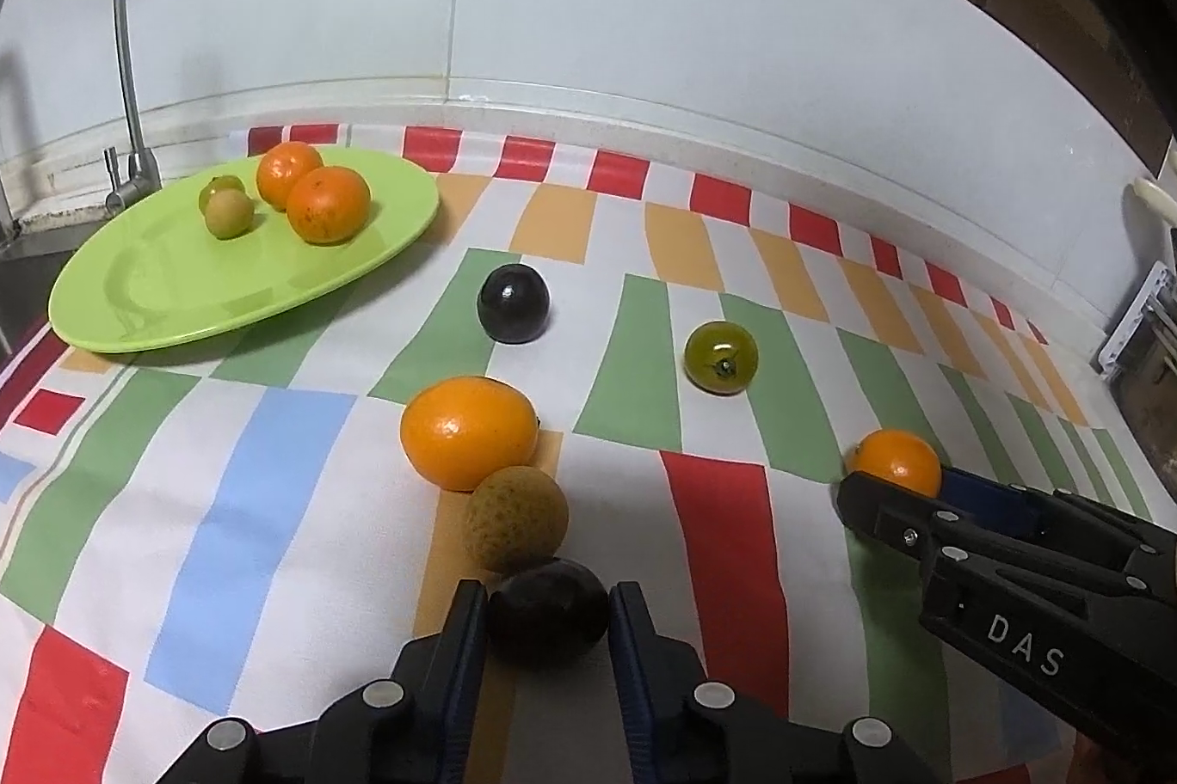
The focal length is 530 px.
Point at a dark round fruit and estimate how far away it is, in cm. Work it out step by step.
Pixel: (512, 299)
Edges: (477, 303), (549, 303)
Size in pixels = 549 − 477 = 72 px
Physical size ≈ 2.7 cm
Distance from the camera = focal length × physical size / size in pixels = 530 × 2.7 / 72 = 19.9 cm
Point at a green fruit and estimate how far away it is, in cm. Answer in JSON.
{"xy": [723, 353], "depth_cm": 17.9}
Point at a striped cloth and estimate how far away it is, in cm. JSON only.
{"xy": [139, 552], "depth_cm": 12.1}
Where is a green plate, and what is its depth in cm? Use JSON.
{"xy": [149, 280], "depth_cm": 20.1}
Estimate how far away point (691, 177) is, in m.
0.323
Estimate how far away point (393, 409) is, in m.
0.168
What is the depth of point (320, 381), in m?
0.173
